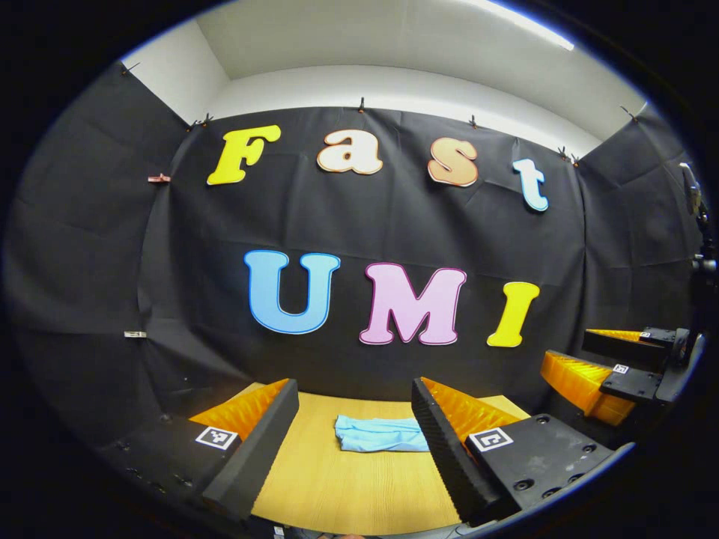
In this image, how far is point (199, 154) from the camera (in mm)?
790

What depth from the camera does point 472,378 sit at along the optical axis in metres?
0.795

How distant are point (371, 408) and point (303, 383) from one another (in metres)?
0.283

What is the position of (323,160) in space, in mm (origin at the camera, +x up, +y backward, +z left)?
(458, -794, 130)

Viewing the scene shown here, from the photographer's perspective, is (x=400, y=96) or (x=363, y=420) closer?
(x=363, y=420)

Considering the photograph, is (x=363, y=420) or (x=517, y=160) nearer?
(x=363, y=420)

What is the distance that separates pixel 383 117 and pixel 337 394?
4.244ft

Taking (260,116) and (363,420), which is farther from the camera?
(260,116)

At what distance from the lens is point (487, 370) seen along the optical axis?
2.600 ft

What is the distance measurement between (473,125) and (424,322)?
3.272ft

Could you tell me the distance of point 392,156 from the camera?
0.797 meters

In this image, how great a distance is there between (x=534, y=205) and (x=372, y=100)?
2.856 feet

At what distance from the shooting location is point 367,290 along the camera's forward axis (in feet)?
2.586

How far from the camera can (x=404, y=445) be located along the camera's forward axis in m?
0.500

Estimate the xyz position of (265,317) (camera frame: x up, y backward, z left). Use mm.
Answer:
(-191, -780, 331)

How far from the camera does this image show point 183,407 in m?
0.591

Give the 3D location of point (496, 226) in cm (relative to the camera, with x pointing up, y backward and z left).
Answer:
(18.8, -78.7, -51.6)

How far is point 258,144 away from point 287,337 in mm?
868

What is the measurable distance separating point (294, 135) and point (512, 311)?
3.851ft

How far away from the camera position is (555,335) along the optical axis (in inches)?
30.32

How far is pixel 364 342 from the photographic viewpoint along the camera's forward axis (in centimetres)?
79.1
